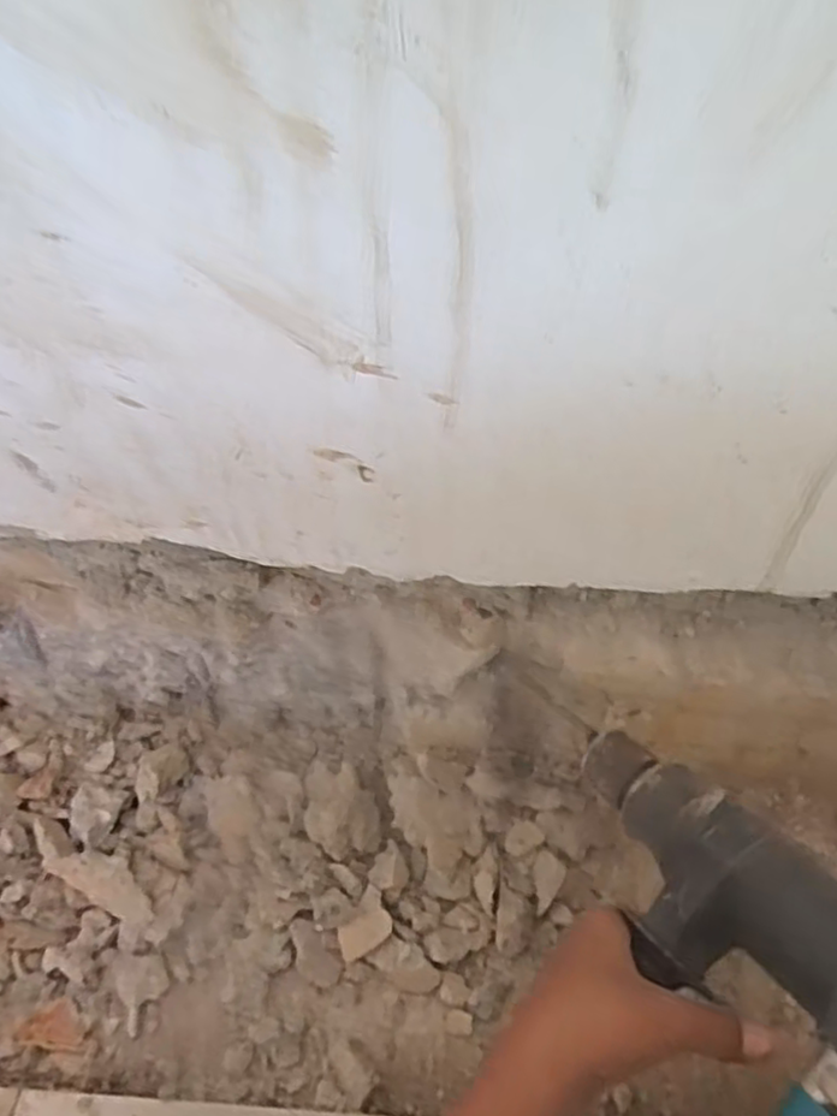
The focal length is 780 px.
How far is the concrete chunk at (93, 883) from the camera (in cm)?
65.2
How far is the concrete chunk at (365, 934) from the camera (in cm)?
63.9
